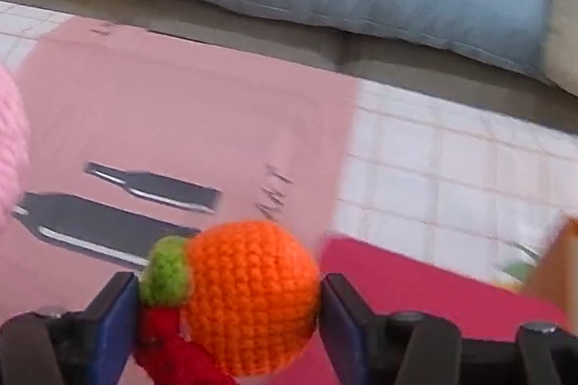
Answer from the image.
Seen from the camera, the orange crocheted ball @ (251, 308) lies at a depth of 126 millimeters.
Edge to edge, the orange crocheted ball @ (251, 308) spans 28 millimeters.
